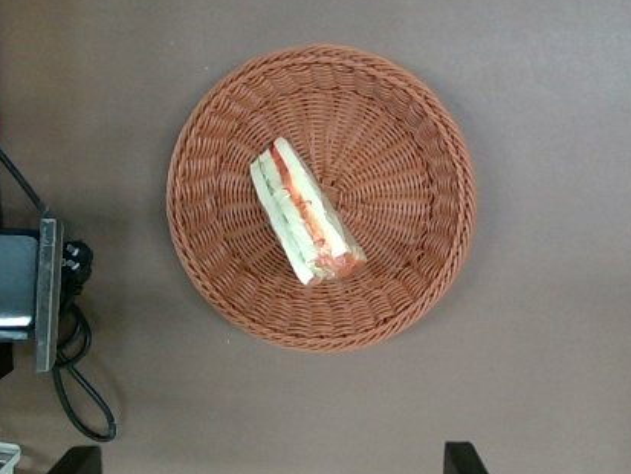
> In this picture, how far from the camera is the surface at (449, 190)? (Unit: meters)
0.569
> What is the depth value of the surface at (321, 315)? (Unit: meters)
0.617
> What is the true 3D distance from the surface at (449, 190) to the surface at (190, 104)? (Unit: meters)
0.276
> Find the depth of the surface at (95, 162). (Unit: meters)
0.632
> Find the distance between the surface at (129, 421) and the camera. (Unit: meters)
0.689
> The surface at (245, 42) is how far from the camera? (Unit: meters)
0.592
> How much distance lies between the surface at (321, 315) and the surface at (129, 421), point to point? (Unit: meters)
0.260
